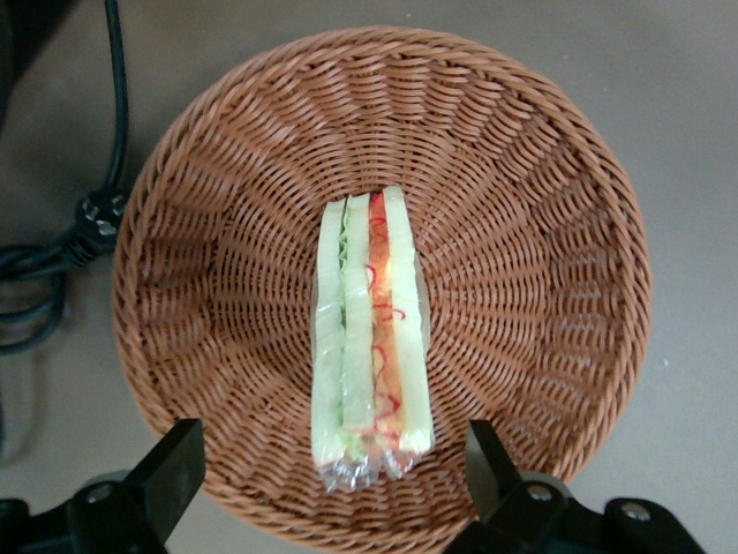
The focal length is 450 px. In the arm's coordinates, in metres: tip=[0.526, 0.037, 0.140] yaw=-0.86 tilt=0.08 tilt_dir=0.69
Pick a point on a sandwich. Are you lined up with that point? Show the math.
Sandwich: at (371, 335)
Spot straight below the gripper: (341, 410)
Offset right in the picture ≈ 0.012 m
Offset up in the picture ≈ 0.025 m
Picture right, in the arm's axes = (cos(yaw), sin(yaw)) = (cos(-0.86), sin(-0.86)) = (0.652, -0.758)
Picture up, in the arm's axes = (-sin(yaw), cos(yaw)) = (0.758, 0.652)
Move = offset right * picture right + offset up * picture up = 0.012 * (0.652, -0.758) + 0.025 * (0.758, 0.652) = (0.027, 0.007) m
New position = tip + move = (0.526, 0.037) + (0.027, 0.007) = (0.553, 0.044) m
Distance to move = sqrt(0.027^2 + 0.007^2) = 0.028 m
Lined up (within 0.02 m)? 0.028 >= 0.02, so no
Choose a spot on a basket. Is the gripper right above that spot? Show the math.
Basket: at (542, 231)
Spot straight below the gripper: (341, 410)
Offset right in the picture ≈ 0.121 m
Offset up in the picture ≈ 0.073 m
Picture right, in the arm's axes = (cos(yaw), sin(yaw)) = (cos(-0.86), sin(-0.86)) = (0.652, -0.758)
Picture up, in the arm's axes = (-sin(yaw), cos(yaw)) = (0.758, 0.652)
Move = offset right * picture right + offset up * picture up = 0.121 * (0.652, -0.758) + 0.073 * (0.758, 0.652) = (0.134, -0.044) m
New position = tip + move = (0.526, 0.037) + (0.134, -0.044) = (0.660, -0.007) m
Distance to move = sqrt(0.134^2 + (-0.044)^2) = 0.141 m
Lined up (within 0.02 m)? 0.141 >= 0.02, so no
